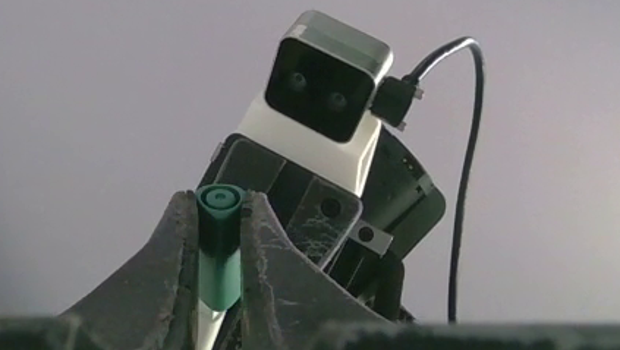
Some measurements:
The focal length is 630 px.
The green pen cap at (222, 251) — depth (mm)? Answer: Approx. 107 millimeters.
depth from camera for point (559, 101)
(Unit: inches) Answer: Approx. 30.6 inches.
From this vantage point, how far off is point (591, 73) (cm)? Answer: Approx. 78.3 centimeters.
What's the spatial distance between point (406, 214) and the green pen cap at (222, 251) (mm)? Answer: Approx. 241 millimeters.
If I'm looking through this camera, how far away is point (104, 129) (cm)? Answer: Approx. 72.8 centimeters.
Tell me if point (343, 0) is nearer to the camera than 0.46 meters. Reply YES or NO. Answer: NO.
